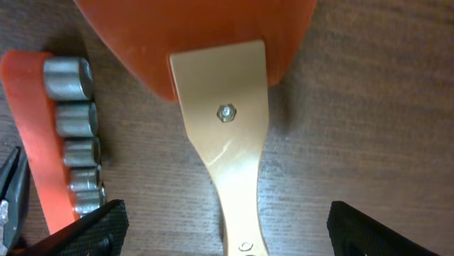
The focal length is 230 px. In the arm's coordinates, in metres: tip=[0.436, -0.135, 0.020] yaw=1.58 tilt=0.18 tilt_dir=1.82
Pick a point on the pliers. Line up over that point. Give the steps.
Pliers: at (15, 171)
Spot straight below the gripper: (220, 194)
Gap right in the picture ≈ -0.085 m
Gap up in the picture ≈ 0.016 m
Picture right, in the arm's axes = (cos(yaw), sin(yaw)) = (cos(1.58), sin(1.58)) = (-0.009, 1.000)
Picture up, in the arm's axes = (-sin(yaw), cos(yaw)) = (-1.000, -0.009)
Move = gap right × picture right + gap up × picture up = -0.085 × (-0.009, 1.000) + 0.016 × (-1.000, -0.009) = (-0.015, -0.085) m
Goal = tip + move = (0.436, -0.135) + (-0.015, -0.085) = (0.421, -0.220) m
Distance to move = √((-0.015)² + (-0.085)²) = 0.086 m
Already lined up (within 0.02 m)? 0.086 ≥ 0.02, so no
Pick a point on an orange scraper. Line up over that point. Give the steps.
Orange scraper: at (206, 49)
Spot straight below the gripper: (220, 194)
Gap right in the picture ≈ -0.005 m
Gap up in the picture ≈ 0.063 m
Picture right, in the arm's axes = (cos(yaw), sin(yaw)) = (cos(1.58), sin(1.58)) = (-0.009, 1.000)
Picture up, in the arm's axes = (-sin(yaw), cos(yaw)) = (-1.000, -0.009)
Move = gap right × picture right + gap up × picture up = -0.005 × (-0.009, 1.000) + 0.063 × (-1.000, -0.009) = (-0.063, -0.006) m
Goal = tip + move = (0.436, -0.135) + (-0.063, -0.006) = (0.373, -0.141) m
Distance to move = √((-0.063)² + (-0.006)²) = 0.063 m
Already lined up (within 0.02 m)? 0.063 ≥ 0.02, so no
